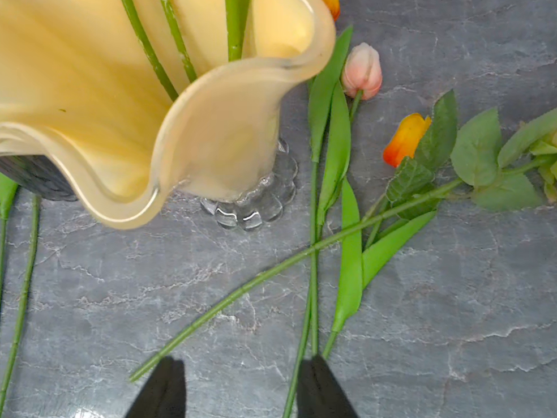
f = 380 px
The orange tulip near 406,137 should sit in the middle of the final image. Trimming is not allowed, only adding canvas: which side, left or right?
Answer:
right
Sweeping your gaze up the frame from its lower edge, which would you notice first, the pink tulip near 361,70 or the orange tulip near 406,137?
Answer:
the orange tulip
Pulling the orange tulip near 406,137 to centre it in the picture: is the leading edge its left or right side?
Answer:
left
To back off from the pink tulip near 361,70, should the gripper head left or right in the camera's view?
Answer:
left
